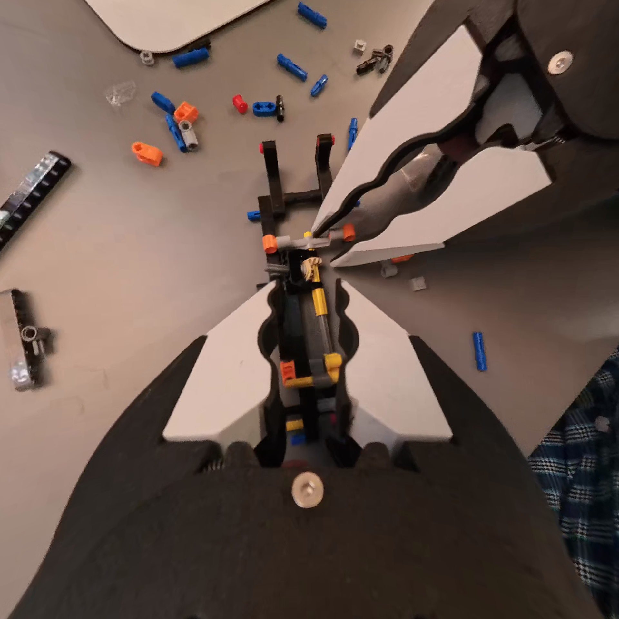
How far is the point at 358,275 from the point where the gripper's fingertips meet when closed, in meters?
0.038

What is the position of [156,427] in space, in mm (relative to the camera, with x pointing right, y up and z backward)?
(-38, -29, -64)

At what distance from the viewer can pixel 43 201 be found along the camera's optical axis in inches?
6.11

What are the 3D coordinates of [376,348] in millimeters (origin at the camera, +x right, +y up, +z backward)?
(23, -13, -87)

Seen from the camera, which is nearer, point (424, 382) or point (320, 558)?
point (320, 558)

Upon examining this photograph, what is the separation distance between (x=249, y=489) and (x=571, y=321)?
236 mm

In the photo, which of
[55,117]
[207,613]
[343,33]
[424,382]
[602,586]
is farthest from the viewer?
[343,33]

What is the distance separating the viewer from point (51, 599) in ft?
0.132

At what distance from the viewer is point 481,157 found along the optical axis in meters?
0.104

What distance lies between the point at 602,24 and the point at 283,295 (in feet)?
0.498

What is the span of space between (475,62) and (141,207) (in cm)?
18.0

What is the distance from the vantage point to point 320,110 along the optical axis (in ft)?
0.611

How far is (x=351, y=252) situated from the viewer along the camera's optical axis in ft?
0.470

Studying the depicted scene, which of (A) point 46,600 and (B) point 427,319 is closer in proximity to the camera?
(A) point 46,600

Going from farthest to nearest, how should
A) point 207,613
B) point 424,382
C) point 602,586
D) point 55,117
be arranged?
point 55,117 → point 602,586 → point 424,382 → point 207,613

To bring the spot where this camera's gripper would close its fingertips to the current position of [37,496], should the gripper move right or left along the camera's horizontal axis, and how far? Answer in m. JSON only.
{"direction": "left", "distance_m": 0.139}

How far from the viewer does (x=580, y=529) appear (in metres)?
0.154

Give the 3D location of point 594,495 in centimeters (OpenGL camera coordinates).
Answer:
(17.4, -11.3, -15.8)

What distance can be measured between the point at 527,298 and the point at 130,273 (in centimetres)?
26.0

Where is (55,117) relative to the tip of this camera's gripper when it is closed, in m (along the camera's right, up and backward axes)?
(-0.160, 0.106, -0.012)

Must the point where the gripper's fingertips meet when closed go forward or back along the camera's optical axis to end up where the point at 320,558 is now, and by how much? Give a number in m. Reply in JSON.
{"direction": "back", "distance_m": 0.111}

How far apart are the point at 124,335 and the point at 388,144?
171mm

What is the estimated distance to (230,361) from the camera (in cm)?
8.2

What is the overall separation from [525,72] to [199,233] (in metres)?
0.169

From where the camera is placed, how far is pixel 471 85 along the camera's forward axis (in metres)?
0.098

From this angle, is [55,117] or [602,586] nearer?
[602,586]

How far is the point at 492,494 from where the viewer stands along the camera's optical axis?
5.2 centimetres
